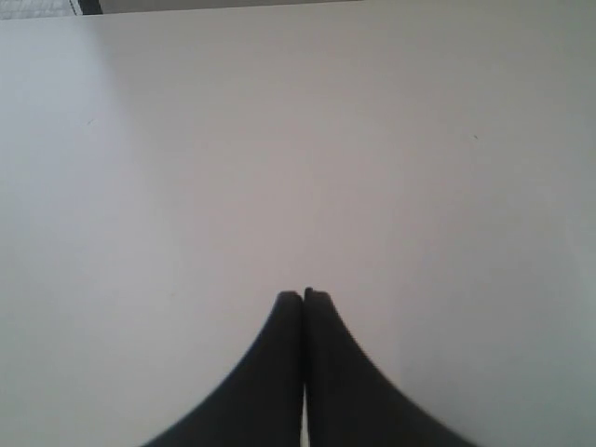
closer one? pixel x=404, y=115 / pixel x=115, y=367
Pixel x=115, y=367.
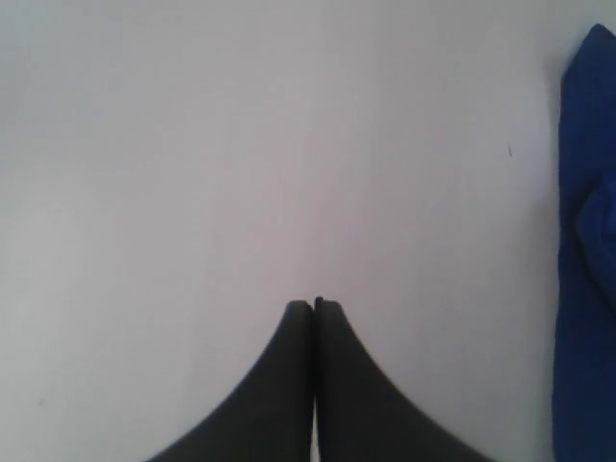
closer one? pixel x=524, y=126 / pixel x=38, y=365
Pixel x=38, y=365.
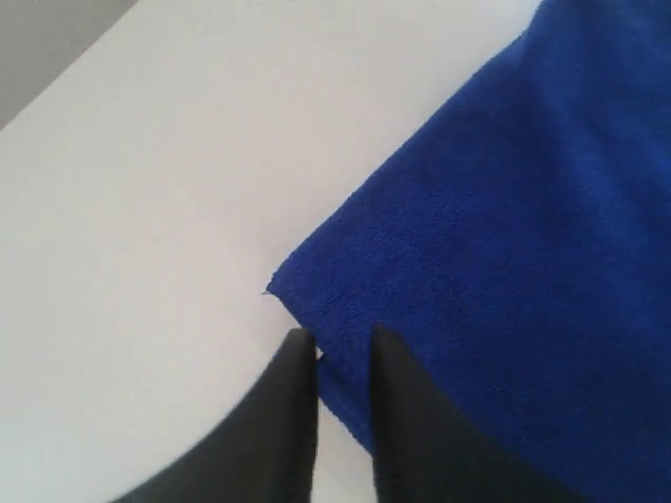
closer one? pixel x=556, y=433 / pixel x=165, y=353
Pixel x=556, y=433.
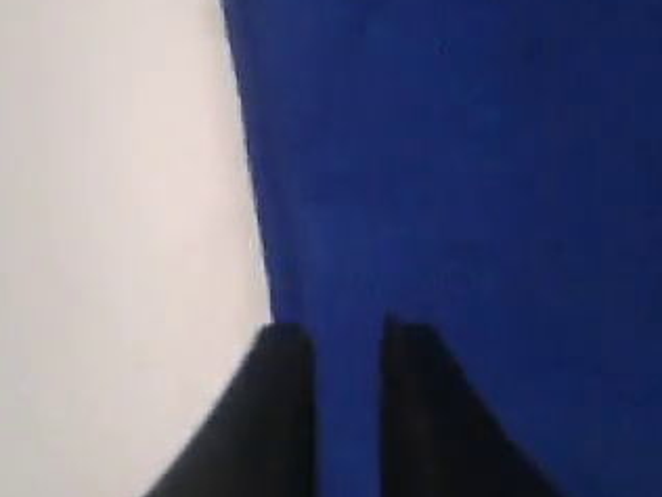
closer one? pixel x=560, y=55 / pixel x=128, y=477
Pixel x=560, y=55.
